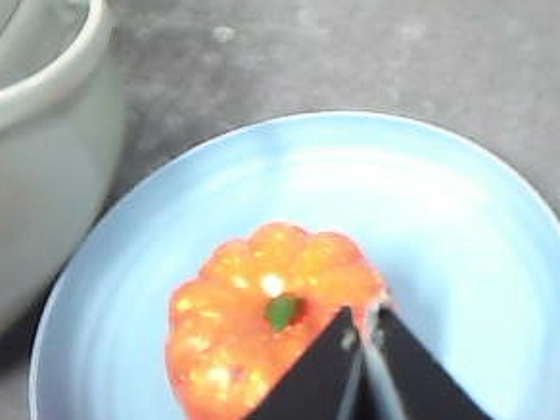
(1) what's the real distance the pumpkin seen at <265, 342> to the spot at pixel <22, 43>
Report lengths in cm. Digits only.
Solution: 13.0
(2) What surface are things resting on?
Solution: A grey, mottled surface
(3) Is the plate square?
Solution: No, the plate is round.
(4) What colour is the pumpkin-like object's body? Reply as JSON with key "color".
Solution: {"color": "orange"}
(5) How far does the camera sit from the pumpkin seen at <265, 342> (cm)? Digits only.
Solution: 27.6
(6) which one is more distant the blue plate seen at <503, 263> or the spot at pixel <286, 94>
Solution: spot at pixel <286, 94>
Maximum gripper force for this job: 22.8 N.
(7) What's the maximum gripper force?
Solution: The maximum gripper force is 22.8 N.
